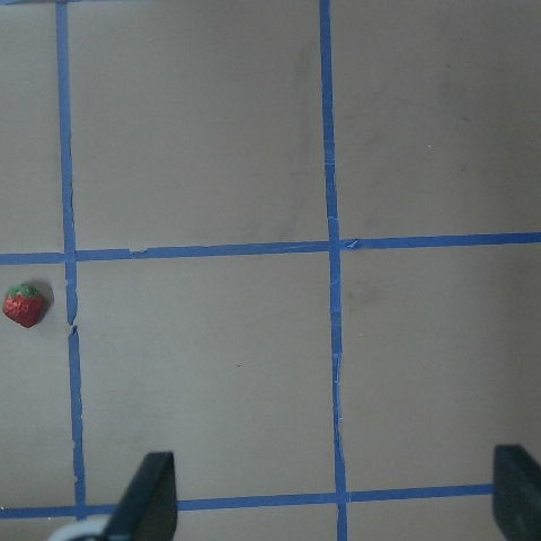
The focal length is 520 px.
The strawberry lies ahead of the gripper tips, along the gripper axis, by 293 millimetres.
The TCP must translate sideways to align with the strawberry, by 248 millimetres to the left.
